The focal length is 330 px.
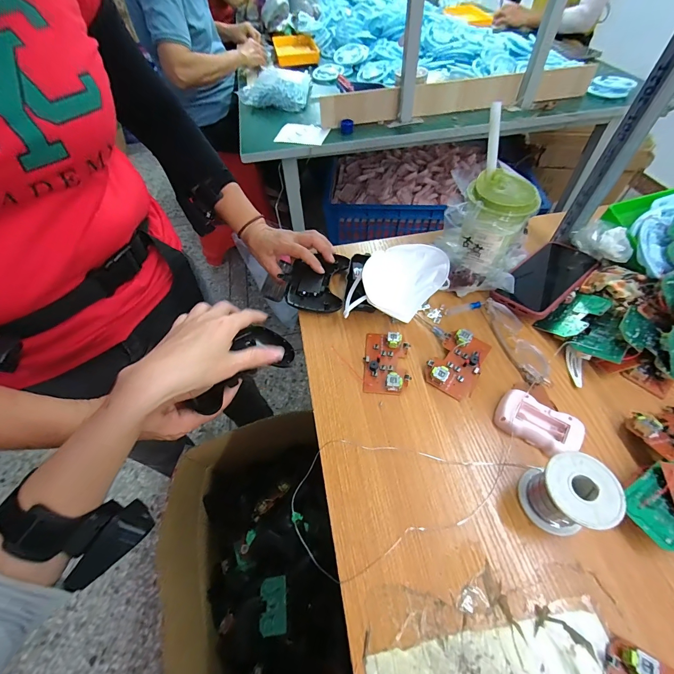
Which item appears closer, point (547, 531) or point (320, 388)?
point (547, 531)

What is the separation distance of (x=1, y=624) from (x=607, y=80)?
60.33 inches

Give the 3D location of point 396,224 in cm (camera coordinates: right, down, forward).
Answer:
(23.2, -43.6, 129.0)

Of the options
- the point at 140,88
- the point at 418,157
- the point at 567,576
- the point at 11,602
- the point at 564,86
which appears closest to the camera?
the point at 11,602

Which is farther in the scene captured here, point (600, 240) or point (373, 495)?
point (600, 240)

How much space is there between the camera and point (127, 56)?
412mm

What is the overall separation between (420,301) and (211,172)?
392mm

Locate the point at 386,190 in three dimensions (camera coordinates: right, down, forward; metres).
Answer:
(0.195, -0.573, 1.305)

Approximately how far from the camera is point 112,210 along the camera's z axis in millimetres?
356

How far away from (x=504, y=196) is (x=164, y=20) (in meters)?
1.110

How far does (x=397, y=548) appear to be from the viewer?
12.78 inches

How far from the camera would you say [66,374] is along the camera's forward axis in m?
0.396

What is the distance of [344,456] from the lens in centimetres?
37.8

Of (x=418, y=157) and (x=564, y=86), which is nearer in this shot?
(x=564, y=86)

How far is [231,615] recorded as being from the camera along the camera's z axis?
73.0 cm

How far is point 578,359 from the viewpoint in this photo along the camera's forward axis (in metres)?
0.435

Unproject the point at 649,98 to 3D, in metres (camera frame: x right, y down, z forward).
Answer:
(0.356, -0.273, 0.380)

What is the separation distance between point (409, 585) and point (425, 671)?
5.7cm

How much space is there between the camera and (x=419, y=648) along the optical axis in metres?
0.282

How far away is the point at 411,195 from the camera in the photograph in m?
1.287

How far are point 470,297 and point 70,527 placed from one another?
1.708ft

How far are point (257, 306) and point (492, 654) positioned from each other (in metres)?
1.372

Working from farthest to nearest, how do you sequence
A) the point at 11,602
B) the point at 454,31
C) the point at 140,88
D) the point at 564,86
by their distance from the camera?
the point at 454,31 → the point at 564,86 → the point at 140,88 → the point at 11,602
